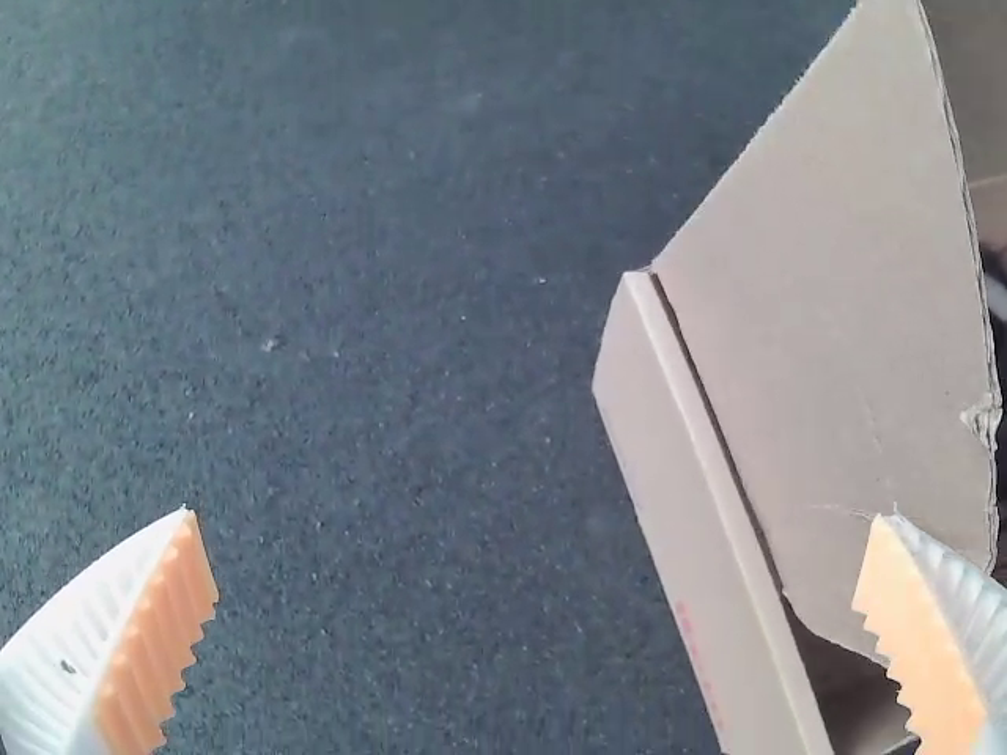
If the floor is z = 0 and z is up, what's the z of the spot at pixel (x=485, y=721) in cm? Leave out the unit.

0.0

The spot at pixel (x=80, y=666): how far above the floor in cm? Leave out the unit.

17.2

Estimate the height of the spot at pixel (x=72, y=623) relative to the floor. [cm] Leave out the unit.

16.7

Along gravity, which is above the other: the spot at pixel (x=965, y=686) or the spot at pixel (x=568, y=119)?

spot at pixel (x=965, y=686)

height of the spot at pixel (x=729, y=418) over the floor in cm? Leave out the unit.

9.7

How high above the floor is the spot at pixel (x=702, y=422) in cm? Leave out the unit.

8.8

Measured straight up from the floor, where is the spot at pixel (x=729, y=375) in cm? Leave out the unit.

10.5

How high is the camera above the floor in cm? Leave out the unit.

26.9

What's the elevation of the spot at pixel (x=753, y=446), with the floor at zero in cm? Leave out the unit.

10.2

